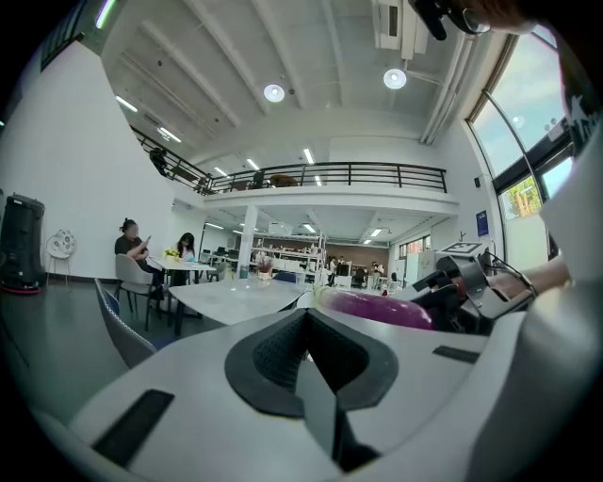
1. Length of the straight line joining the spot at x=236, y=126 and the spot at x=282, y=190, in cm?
Roughly 446.2 centimeters in a straight line.
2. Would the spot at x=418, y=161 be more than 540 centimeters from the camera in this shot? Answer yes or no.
no
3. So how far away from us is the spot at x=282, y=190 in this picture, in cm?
The spot at x=282, y=190 sits about 357.1 centimeters away.
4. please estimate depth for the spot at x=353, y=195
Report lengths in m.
Somewhere near 3.144 meters.
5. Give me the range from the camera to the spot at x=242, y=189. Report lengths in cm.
The spot at x=242, y=189 sits about 462.5 centimeters away.
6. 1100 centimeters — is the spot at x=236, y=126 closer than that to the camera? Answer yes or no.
yes
